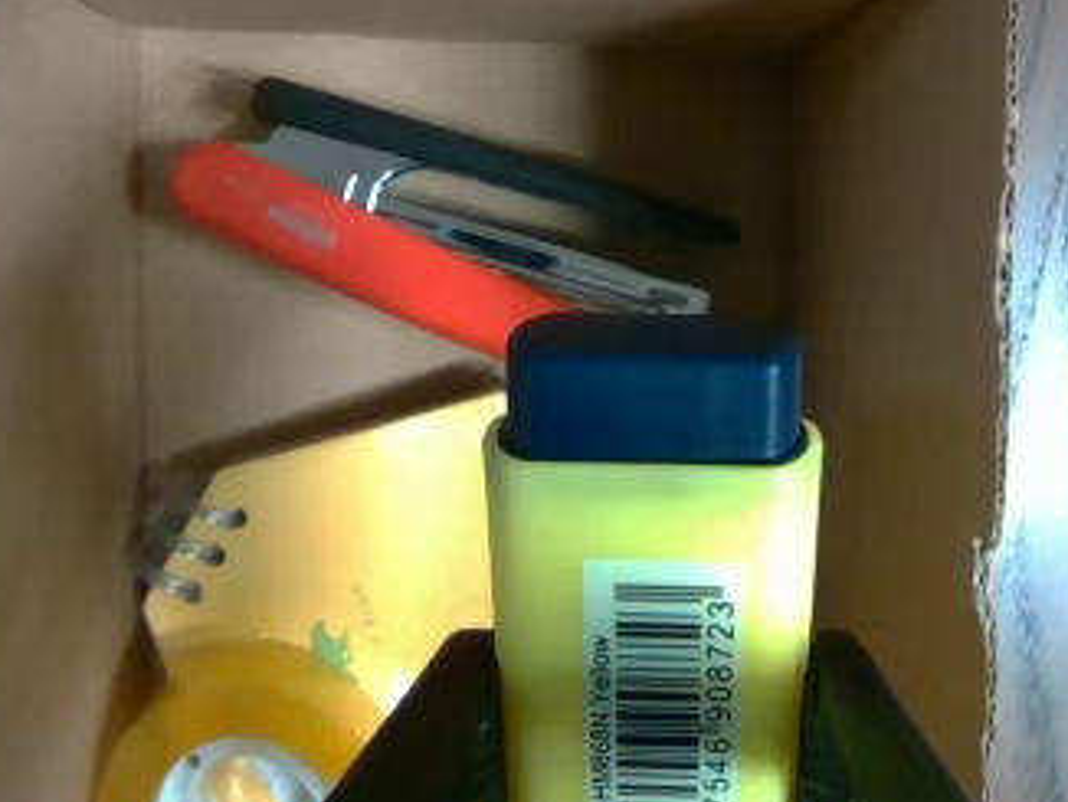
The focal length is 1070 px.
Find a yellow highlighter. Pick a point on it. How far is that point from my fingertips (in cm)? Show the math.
Where the fingertips would meet: at (632, 692), depth: about 9.5 cm
Yellow highlighter: at (653, 450), depth: about 7.8 cm
Ahead = object depth - fingertip depth = 7.8 - 9.5 = -1.7 cm
Right of the fingertips: about 0.2 cm
Down from the fingertips: about -2.4 cm
Straight-line distance = sqrt(ahead^2 + right^2 + down^2) = sqrt((-1.7)^2 + 0.2^2 + (-2.4)^2) = 2.9 cm
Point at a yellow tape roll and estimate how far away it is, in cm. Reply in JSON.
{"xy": [224, 767], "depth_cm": 18.9}
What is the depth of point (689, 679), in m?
0.08
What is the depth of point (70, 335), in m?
0.18
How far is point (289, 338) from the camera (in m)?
0.21
